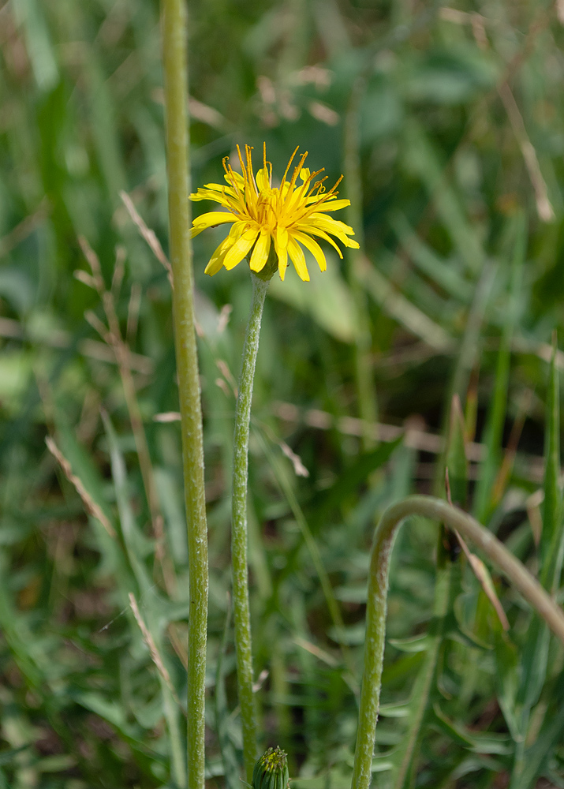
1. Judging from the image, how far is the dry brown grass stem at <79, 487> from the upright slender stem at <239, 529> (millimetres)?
55 mm
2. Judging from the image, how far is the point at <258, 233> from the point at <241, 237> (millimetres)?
4 mm
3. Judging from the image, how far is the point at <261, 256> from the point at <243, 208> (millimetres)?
17 mm
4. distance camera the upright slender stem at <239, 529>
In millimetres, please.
204 mm
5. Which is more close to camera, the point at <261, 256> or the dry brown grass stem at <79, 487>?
the point at <261, 256>
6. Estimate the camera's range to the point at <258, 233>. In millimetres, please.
201 mm
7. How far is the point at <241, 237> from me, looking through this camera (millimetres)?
198 mm
